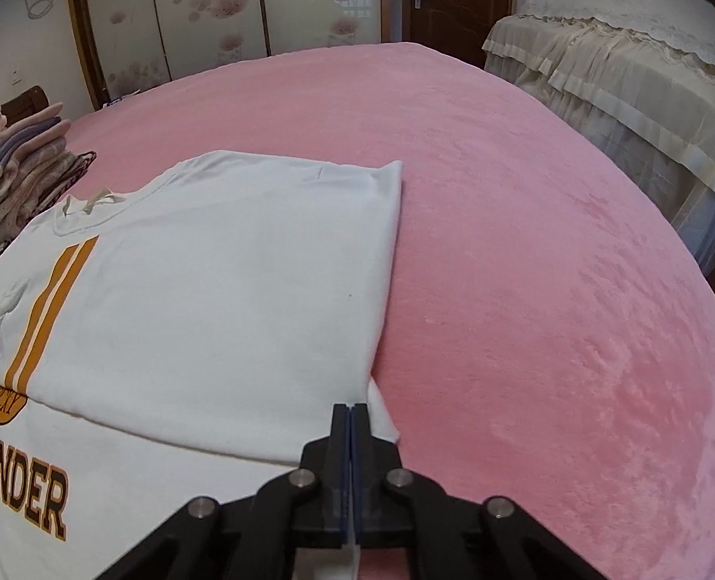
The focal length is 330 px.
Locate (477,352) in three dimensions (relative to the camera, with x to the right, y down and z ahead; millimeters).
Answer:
(52, 26, 132)

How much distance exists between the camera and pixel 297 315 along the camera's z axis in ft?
0.47

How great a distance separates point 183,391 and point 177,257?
0.09m

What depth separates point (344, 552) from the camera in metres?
0.08

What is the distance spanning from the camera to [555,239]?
0.18 m

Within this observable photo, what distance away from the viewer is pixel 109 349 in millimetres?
134

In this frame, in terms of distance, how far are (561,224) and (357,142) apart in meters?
0.18

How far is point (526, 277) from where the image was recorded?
15.8 centimetres

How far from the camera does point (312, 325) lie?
5.47 inches

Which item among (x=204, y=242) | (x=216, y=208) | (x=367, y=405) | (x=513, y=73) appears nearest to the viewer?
(x=367, y=405)

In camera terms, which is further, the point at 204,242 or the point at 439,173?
the point at 439,173

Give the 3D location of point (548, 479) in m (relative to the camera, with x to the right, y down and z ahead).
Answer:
(0.074, 0.070, 0.092)

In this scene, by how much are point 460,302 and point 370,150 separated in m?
0.17

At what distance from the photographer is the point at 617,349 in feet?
0.41

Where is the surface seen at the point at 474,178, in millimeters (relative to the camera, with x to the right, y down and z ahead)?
(88, -87, 225)

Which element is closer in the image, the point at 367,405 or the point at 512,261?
the point at 367,405

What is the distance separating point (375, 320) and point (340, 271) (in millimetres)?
33

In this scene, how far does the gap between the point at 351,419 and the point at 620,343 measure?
14.2cm

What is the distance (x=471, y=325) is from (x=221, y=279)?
127 millimetres

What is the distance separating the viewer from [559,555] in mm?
39

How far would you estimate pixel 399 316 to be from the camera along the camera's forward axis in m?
0.15

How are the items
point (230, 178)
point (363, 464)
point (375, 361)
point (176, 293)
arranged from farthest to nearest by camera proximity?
point (230, 178) > point (176, 293) > point (375, 361) > point (363, 464)

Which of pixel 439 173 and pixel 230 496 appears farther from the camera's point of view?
pixel 439 173
